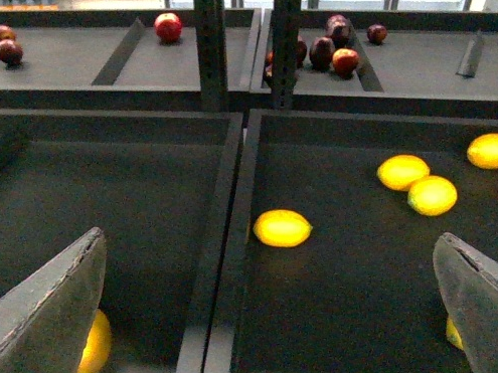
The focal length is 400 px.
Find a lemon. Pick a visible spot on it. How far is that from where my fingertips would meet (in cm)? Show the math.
Where the fingertips would meet: pixel (268, 245), depth: about 10.0 cm
Lemon: pixel (282, 228), depth: about 61.0 cm
Ahead = object depth - fingertip depth = 61.0 - 10.0 = 51.0 cm
Right of the fingertips: about 6.1 cm
Down from the fingertips: about 8.9 cm
Distance = sqrt(ahead^2 + right^2 + down^2) = sqrt(51.0^2 + 6.1^2 + 8.9^2) = 52.1 cm
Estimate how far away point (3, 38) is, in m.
1.431
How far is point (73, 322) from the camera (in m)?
0.083
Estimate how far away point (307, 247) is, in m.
0.630
